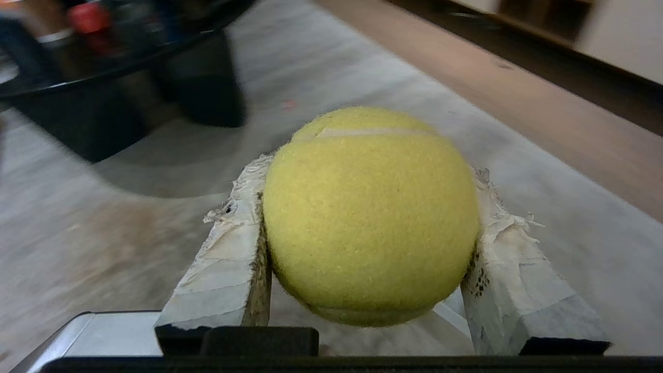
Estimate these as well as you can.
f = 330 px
excess range of pixel (239,56) relative to pixel (581,71)	0.29 metres
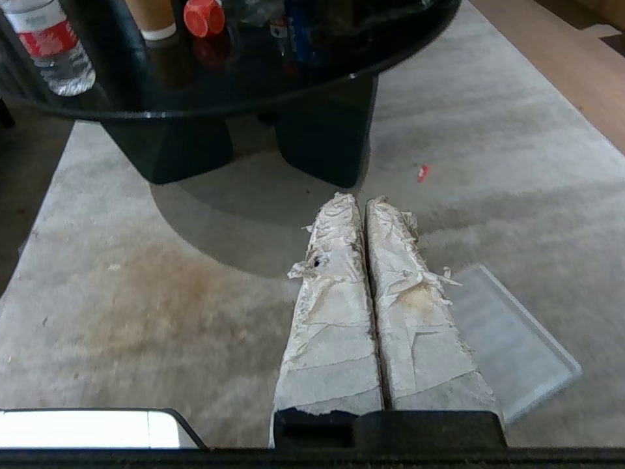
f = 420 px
excess range of pixel (136,290) relative to the lid seen at (513,339)	0.16 metres
